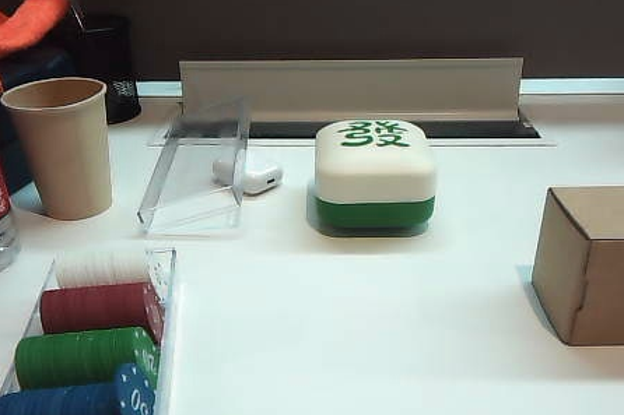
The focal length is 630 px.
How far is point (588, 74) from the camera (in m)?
0.719
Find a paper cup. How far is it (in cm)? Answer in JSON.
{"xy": [56, 113], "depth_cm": 44.5}
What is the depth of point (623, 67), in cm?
71.2
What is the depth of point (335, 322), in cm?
37.5
